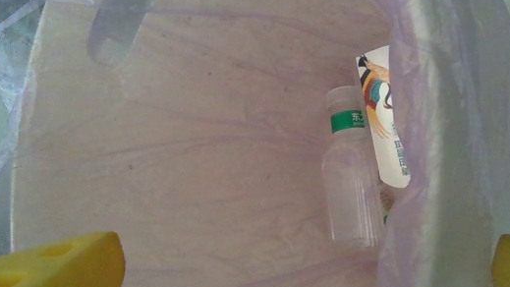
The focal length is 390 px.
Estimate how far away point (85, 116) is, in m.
0.253
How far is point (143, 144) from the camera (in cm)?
28.4
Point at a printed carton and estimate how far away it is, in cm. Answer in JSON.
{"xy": [381, 123], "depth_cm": 32.6}
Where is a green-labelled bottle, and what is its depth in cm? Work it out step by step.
Location: (349, 187)
Opposite edges: (339, 87), (359, 247)
Size in the image = √((359 - 339)² + (247 - 87)²) = 161 px
True size ≈ 15.6 cm
Depth = focal length × true size / size in the image = 390 × 15.6 / 161 = 37.8 cm
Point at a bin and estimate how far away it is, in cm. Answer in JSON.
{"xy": [187, 123], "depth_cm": 30.7}
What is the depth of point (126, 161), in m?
0.275
